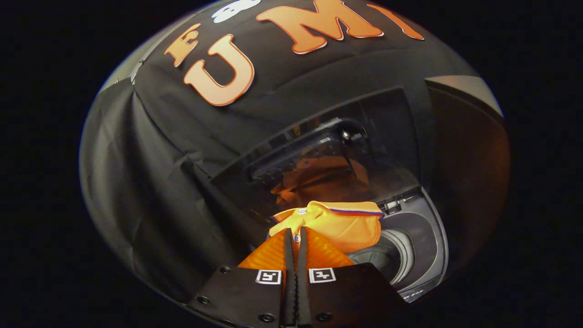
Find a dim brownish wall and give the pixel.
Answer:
(469, 155)

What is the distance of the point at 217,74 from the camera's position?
0.392 meters

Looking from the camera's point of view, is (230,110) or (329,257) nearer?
(329,257)

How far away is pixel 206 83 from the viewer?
41.5 centimetres

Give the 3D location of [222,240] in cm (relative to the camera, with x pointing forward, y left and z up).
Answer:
(58.5, 37.2, -42.9)

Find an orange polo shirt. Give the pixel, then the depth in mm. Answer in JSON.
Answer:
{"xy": [339, 223], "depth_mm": 131}

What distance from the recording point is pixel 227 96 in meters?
0.458

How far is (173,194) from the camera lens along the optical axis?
0.506m

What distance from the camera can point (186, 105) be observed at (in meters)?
0.482

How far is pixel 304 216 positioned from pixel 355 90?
0.481 meters

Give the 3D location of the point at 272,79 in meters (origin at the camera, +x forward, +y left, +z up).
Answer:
(0.407, 0.080, 0.338)

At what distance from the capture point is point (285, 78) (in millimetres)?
401

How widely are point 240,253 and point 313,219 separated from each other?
2.443ft

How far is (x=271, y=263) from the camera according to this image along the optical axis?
0.257ft

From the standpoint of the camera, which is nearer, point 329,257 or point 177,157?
point 329,257

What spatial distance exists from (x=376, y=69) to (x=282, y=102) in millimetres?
375

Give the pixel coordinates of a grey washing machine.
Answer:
(424, 254)

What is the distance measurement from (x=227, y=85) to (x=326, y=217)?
576 millimetres

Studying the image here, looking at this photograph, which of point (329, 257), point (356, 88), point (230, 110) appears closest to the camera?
point (329, 257)

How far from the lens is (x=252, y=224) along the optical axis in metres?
0.751
